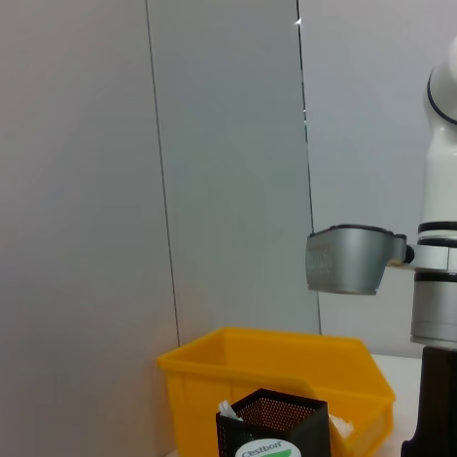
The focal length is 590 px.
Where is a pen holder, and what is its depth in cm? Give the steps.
Position in the image: (274, 415)
Edge pixels: (217, 427), (328, 427)
Size in the image = 328 - 217 = 111 px
Actual size ≈ 9.6 cm
Depth = focal length · actual size / size in the image = 590 · 9.6 / 111 = 51.0 cm
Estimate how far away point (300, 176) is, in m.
1.00
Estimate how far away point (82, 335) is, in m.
0.58
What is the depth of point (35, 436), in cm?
53.1
